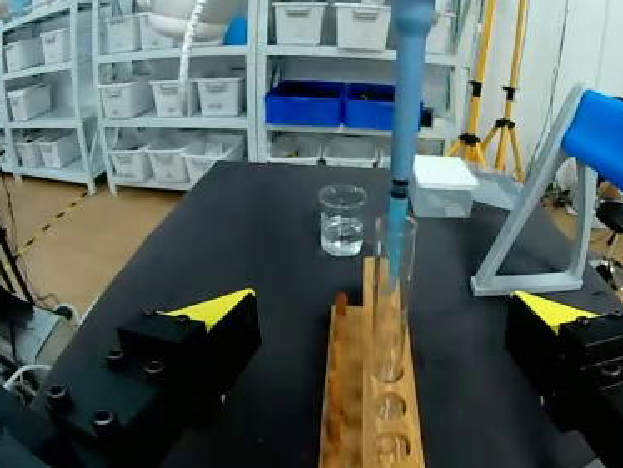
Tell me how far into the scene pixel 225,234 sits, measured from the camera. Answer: 2 ft
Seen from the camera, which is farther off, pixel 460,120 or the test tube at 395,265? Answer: pixel 460,120
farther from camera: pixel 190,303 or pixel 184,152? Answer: pixel 184,152
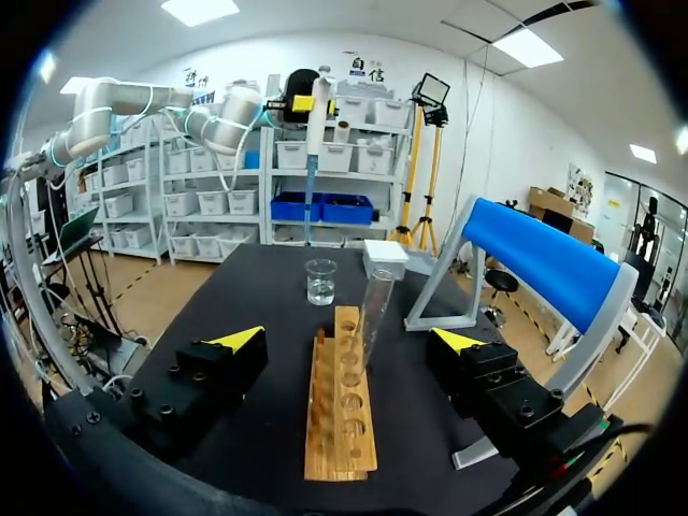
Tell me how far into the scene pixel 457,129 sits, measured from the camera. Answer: 7 ft
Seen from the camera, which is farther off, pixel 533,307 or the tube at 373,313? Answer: pixel 533,307
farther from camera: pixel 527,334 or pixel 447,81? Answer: pixel 447,81
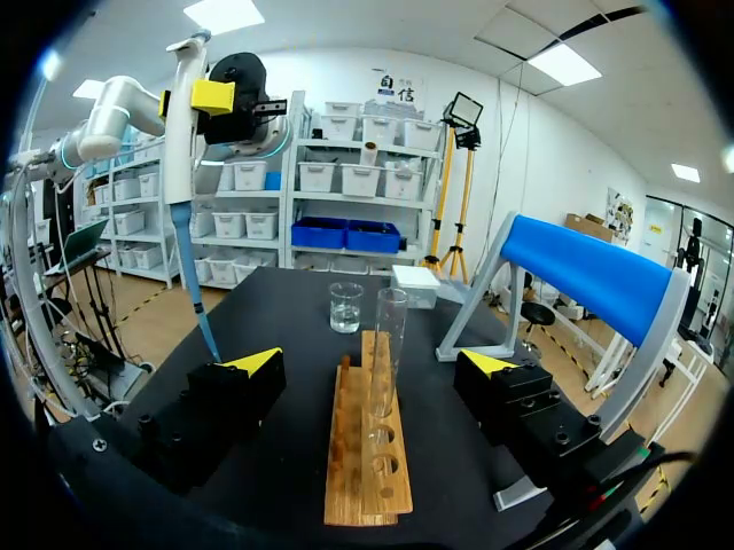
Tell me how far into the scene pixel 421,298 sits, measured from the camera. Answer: 2 ft
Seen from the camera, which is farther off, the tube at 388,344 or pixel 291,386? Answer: pixel 291,386
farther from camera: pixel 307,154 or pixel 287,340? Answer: pixel 307,154
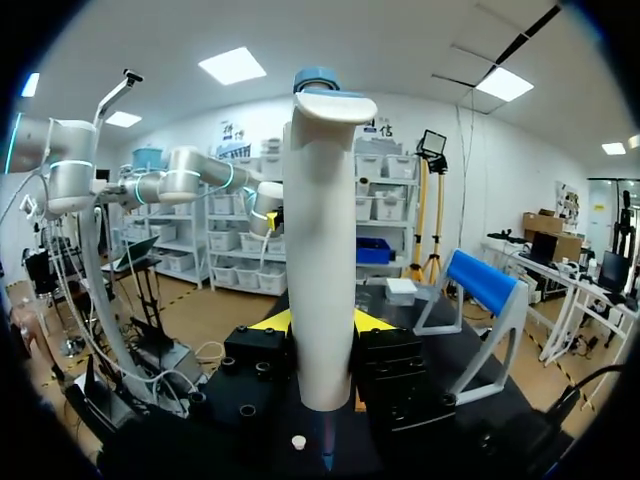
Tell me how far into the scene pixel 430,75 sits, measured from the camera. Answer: 5 ft
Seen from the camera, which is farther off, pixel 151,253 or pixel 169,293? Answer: pixel 151,253
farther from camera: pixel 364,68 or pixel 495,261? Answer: pixel 495,261
